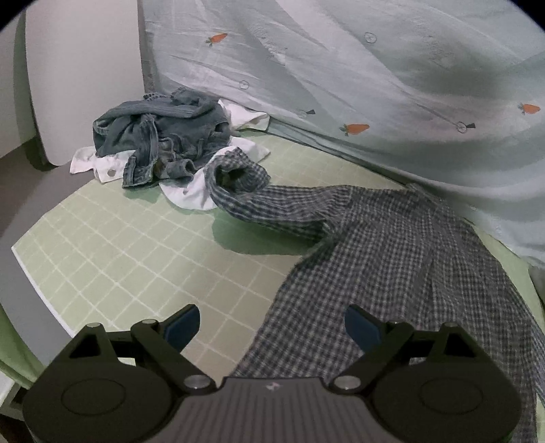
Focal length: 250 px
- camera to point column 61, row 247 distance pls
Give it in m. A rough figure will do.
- Point column 61, row 247 sits about 0.32 m away.
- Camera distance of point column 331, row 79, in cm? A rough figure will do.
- It's roughly 50 cm from the lens.
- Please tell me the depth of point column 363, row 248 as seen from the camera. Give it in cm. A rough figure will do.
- Maybe 40 cm.
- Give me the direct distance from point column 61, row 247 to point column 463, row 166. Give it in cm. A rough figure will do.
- Around 87 cm.
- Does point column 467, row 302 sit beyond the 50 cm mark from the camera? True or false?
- false
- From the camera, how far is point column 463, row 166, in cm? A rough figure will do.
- It's about 48 cm away.
